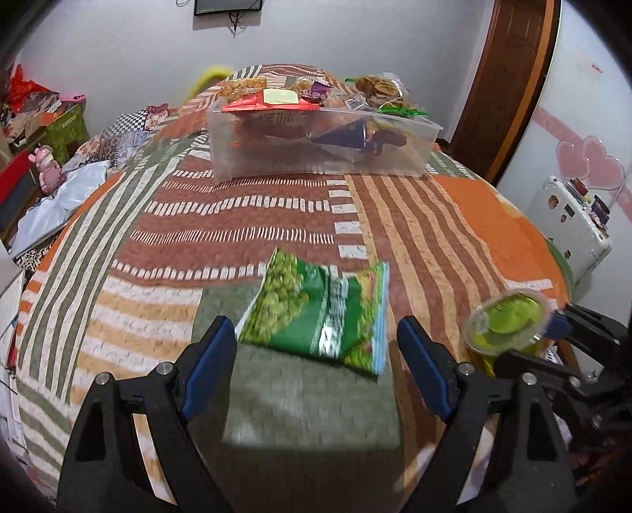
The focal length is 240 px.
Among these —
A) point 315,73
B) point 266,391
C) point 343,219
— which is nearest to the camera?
point 266,391

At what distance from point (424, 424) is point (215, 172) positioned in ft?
0.857

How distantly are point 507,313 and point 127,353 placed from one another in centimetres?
23.0

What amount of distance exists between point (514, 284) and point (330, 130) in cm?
22.5

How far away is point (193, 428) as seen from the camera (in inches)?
3.38

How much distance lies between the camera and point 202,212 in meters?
0.193

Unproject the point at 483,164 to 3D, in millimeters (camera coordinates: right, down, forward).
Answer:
(1455, -792, 1652)

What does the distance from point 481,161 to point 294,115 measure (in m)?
2.188

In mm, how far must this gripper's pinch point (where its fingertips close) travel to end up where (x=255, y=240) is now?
74

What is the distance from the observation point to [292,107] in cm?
18.7

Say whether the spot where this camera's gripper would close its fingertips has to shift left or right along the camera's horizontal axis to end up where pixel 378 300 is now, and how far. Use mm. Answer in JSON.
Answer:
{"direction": "right", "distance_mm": 31}

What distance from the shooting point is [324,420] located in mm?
97

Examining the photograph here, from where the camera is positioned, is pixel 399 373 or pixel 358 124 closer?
pixel 399 373

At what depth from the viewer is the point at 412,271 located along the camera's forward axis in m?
0.159

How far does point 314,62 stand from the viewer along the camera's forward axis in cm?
124.7

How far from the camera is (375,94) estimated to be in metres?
0.246

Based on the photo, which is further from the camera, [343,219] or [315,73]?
[315,73]

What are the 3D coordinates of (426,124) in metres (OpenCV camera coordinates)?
(0.124, -0.148, 0.226)

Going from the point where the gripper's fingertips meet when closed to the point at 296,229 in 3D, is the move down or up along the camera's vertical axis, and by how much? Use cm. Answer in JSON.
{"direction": "up", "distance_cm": 5.4}

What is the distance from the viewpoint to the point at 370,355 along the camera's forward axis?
11.0 cm

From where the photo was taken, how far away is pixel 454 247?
0.600ft

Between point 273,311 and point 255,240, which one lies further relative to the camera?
point 255,240

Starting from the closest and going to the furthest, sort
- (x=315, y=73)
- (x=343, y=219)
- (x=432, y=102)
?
(x=343, y=219) < (x=315, y=73) < (x=432, y=102)

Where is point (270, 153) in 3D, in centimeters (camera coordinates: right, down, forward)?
(-4.5, -9.8, 21.8)

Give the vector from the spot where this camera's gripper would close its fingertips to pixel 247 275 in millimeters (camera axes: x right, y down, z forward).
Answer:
(-44, -22, 20)

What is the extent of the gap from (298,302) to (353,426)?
70mm

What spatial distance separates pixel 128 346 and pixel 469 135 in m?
2.528
